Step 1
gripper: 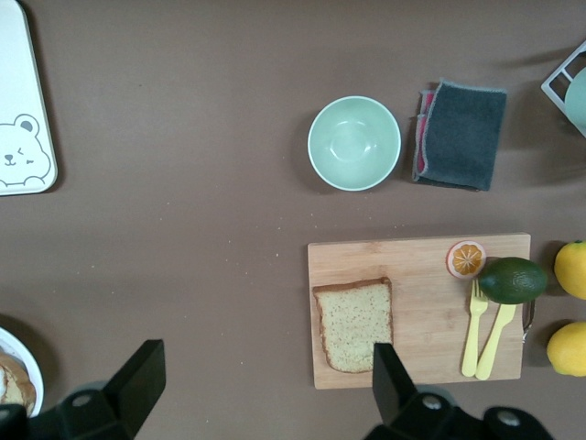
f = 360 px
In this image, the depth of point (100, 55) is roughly 0.488 m.
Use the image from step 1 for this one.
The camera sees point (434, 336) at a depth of 0.546 m.
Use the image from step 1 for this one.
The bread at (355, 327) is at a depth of 0.533 m.
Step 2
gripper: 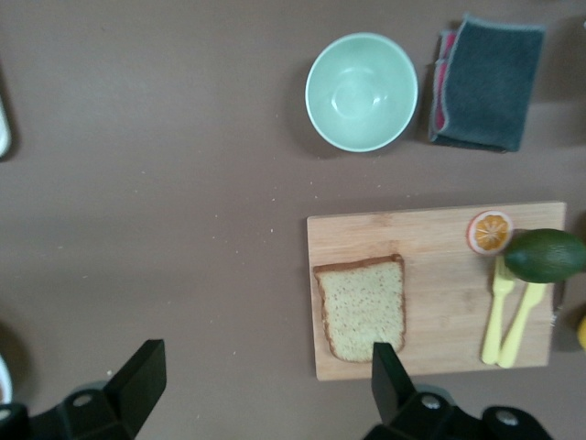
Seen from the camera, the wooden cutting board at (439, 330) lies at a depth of 0.486 m.
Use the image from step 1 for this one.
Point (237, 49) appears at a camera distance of 0.486 m.
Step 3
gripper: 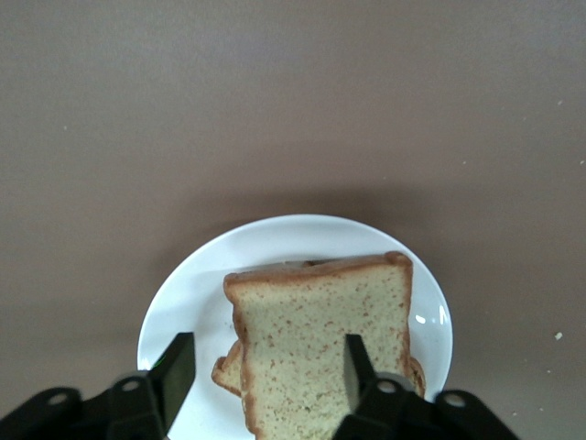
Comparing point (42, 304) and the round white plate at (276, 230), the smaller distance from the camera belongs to the round white plate at (276, 230).
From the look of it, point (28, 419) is 0.096 m from the camera.
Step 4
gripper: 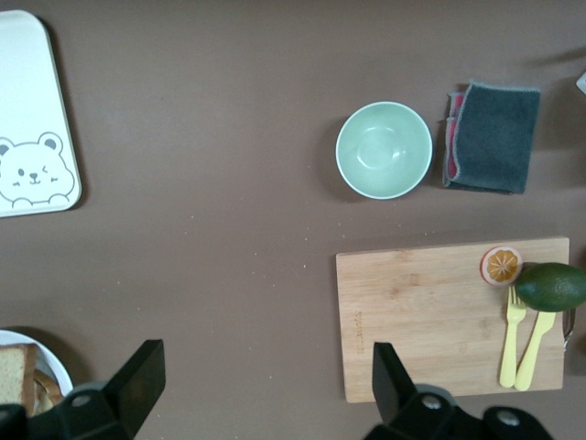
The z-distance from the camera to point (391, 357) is 0.133 m.
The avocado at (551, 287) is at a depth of 0.446 m.
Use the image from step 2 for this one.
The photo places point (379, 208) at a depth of 0.461 m.
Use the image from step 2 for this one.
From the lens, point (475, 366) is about 0.500 m away.
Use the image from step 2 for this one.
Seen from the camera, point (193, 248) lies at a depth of 0.473 m.
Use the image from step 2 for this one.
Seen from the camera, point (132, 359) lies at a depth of 0.130 m.
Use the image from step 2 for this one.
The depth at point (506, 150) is 0.428 m.
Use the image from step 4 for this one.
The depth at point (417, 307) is 0.516 m.
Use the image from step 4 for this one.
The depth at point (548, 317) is 0.511 m.
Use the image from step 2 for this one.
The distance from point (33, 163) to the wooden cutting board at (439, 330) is 0.579 m.
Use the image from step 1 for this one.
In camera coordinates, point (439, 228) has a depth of 0.529 m.
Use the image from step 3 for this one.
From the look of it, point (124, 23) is 0.214 m from the camera.
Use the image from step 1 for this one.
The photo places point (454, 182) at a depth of 0.488 m.
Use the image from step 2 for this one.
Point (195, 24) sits 0.409 m from the camera.
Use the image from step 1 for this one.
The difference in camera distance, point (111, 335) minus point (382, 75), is 0.076 m.
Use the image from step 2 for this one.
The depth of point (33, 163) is 0.446 m.
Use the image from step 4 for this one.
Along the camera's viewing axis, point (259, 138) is 0.496 m out.
